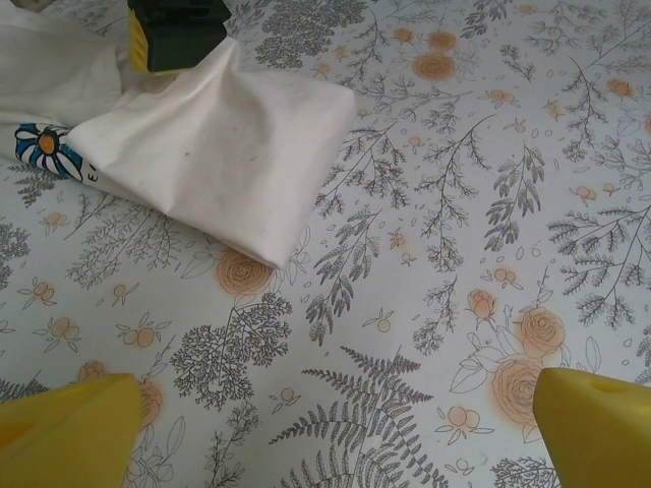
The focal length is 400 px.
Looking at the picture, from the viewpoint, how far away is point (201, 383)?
24.3cm

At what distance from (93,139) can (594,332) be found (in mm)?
355

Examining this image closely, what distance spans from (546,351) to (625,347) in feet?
0.156

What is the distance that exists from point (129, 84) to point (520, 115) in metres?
0.330

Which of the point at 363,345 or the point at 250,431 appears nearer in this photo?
the point at 250,431

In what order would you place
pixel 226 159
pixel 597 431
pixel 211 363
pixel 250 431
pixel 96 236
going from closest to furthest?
pixel 597 431 < pixel 250 431 < pixel 211 363 < pixel 226 159 < pixel 96 236

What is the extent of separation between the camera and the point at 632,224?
0.281m

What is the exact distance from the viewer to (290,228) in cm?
26.3

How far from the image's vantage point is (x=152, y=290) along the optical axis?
0.275 m

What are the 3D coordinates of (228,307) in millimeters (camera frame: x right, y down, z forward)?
(-68, 42, 266)

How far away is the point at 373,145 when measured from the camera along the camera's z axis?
0.329m

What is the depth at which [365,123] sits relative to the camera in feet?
1.121

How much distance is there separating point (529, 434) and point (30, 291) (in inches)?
13.36

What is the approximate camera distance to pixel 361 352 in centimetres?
24.7

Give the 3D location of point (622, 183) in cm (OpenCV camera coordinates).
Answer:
(22.3, -4.6, 29.8)

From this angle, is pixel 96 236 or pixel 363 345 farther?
pixel 96 236

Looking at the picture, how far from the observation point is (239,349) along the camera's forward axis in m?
0.252
